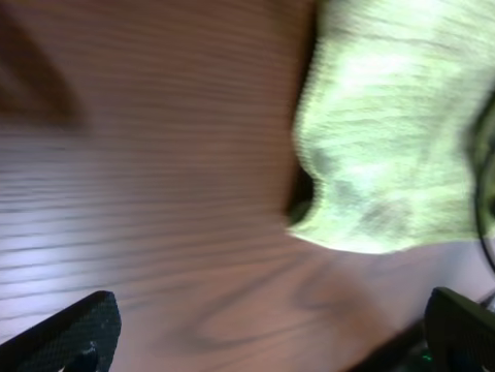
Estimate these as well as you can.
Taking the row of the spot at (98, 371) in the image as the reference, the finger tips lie above it.
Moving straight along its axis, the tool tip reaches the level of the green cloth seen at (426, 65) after 6.3 inches.
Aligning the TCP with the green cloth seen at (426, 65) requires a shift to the right.
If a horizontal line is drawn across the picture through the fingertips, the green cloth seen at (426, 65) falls above it.
